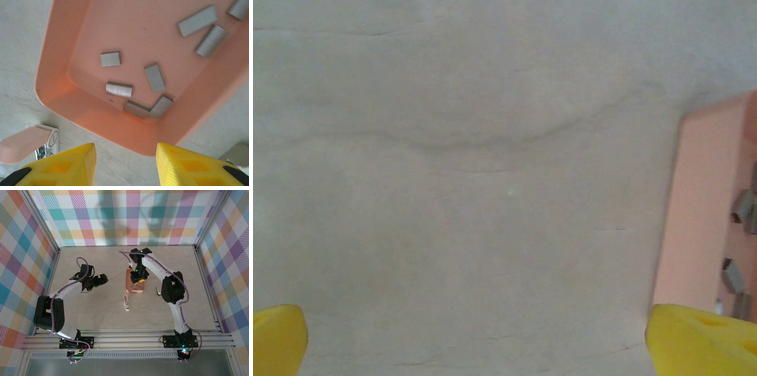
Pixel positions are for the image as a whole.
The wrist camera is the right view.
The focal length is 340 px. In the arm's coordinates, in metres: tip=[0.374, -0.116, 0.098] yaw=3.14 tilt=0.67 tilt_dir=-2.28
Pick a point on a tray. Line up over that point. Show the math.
Tray: pixel (701, 219)
Where the gripper would land: (400, 273)
Gap right in the picture ≈ 0.181 m
Gap up in the picture ≈ 0.022 m
Picture right, in the arm's axes = (cos(yaw), sin(yaw)) = (cos(3.14), sin(3.14)) = (-1.000, 0.002)
Picture up, in the arm's axes = (-sin(yaw), cos(yaw)) = (-0.002, -1.000)
Move = gap right × picture right + gap up × picture up = 0.181 × (-1.000, 0.002) + 0.022 × (-0.002, -1.000) = (-0.181, -0.022) m
Target = tip + move = (0.374, -0.116) + (-0.181, -0.022) = (0.193, -0.138) m
Distance to move = √((-0.181)² + (-0.022)²) = 0.182 m
Lined up already (within 0.02 m)? 0.182 ≥ 0.02, so no
